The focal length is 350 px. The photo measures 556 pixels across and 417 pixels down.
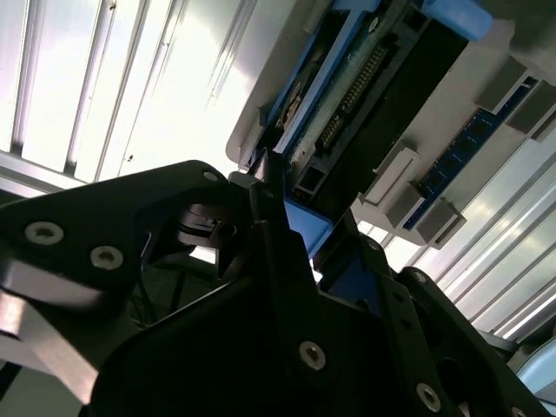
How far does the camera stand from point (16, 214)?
0.225 feet

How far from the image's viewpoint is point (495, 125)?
23.8 cm

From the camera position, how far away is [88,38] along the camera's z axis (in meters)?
0.229

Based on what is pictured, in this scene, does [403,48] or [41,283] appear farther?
[403,48]

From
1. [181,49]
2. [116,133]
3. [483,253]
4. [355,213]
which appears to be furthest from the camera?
[483,253]

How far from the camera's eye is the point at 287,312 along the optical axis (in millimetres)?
74

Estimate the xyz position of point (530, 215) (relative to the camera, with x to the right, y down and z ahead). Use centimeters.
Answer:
(23.8, 0.9, 31.9)

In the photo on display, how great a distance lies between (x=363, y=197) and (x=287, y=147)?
149 mm

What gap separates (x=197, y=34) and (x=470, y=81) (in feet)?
0.644

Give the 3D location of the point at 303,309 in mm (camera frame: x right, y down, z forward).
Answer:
(6, 23, 76)

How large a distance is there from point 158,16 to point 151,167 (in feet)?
0.366

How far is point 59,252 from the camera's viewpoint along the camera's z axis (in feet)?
0.215

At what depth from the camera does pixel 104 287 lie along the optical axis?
2.51 inches

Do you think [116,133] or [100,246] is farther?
[116,133]

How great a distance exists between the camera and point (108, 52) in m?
0.234

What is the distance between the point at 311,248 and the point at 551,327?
420mm

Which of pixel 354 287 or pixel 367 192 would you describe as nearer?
pixel 354 287

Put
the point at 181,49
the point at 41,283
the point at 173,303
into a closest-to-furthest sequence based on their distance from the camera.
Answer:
the point at 41,283 < the point at 181,49 < the point at 173,303

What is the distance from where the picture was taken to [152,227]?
9.4 cm

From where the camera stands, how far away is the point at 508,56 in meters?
0.240

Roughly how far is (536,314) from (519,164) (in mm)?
211

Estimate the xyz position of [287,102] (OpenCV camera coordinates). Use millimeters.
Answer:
(6, -59, 197)

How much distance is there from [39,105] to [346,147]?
0.796 ft
